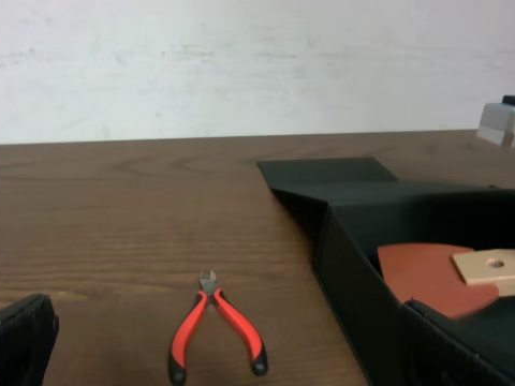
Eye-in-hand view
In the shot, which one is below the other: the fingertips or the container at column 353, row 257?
The fingertips appear below the container at column 353, row 257 in the shot.

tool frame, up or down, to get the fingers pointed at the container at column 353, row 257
It's down in the gripper's frame.

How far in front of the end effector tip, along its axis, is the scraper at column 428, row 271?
The scraper at column 428, row 271: 0.143 meters.

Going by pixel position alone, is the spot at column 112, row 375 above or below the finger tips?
The spot at column 112, row 375 appears below the finger tips in the picture.

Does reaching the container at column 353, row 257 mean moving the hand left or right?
I'm going with right.

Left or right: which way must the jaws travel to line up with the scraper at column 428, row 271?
Right, I think.

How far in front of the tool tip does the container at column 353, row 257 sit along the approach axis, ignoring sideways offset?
Roughly 0.148 meters.

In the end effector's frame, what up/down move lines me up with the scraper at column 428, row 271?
Move 0.099 meters down.

